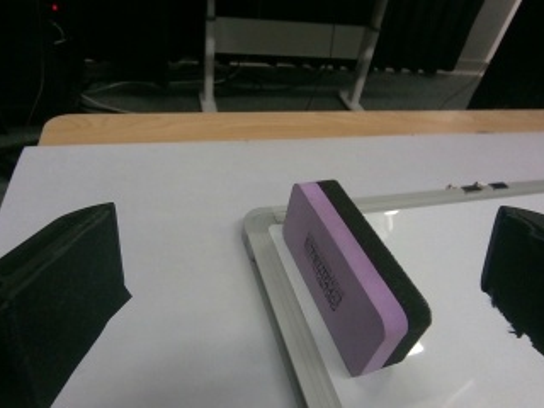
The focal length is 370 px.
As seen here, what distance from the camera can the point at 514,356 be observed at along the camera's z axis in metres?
0.217

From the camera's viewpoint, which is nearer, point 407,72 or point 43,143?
point 43,143

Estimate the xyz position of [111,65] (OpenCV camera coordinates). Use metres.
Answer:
(-0.779, -0.672, 1.772)

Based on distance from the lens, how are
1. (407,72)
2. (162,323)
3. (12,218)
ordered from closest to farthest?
(162,323), (12,218), (407,72)

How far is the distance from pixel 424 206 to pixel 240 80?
1.899 meters

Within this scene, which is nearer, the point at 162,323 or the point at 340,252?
the point at 340,252

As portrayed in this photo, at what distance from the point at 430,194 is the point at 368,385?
191 mm

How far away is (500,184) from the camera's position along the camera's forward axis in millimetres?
352

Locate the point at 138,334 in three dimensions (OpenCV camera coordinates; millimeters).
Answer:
(-75, 73, 206)

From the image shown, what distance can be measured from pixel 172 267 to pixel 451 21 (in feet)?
8.516

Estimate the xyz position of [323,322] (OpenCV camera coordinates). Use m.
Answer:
(0.030, 0.069, 0.216)

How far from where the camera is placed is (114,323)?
20.9 cm

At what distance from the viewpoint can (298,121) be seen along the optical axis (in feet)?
1.510

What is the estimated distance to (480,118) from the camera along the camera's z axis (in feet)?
1.777

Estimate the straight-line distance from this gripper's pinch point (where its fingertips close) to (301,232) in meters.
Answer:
0.120

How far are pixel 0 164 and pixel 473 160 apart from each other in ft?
4.270

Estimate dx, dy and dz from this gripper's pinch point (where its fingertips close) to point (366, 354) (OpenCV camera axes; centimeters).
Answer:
(3.8, 6.6, 6.6)

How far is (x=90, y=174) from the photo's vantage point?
0.303 m

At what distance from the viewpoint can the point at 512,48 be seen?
1.214 meters

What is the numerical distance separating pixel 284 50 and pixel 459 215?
158.2 cm

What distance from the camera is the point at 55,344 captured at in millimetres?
65

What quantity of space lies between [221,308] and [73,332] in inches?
6.31

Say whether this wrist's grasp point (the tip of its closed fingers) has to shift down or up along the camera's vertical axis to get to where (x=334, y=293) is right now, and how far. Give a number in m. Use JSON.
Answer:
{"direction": "down", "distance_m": 0.041}

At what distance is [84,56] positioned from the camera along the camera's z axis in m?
1.732

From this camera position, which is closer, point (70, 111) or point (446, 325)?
point (446, 325)

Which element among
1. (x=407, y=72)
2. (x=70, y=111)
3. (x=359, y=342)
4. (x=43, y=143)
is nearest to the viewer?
(x=359, y=342)

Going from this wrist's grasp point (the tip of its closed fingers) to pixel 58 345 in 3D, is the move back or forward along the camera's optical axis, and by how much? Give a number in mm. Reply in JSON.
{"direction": "back", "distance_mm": 48}
